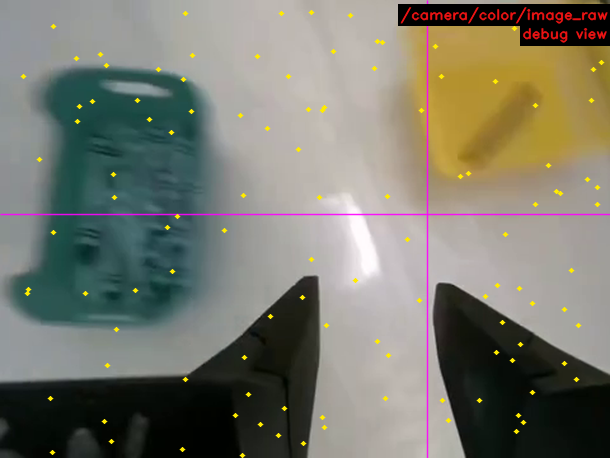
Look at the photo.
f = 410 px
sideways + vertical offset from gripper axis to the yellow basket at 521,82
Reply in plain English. To center the yellow basket at 521,82 on the tool axis, the gripper moves 5.5 inches to the right and 2.1 inches up.
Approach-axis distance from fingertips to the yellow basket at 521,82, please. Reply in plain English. Along the gripper's pointing direction, the yellow basket at 521,82 lies ahead of the fingertips by 10.2 inches.
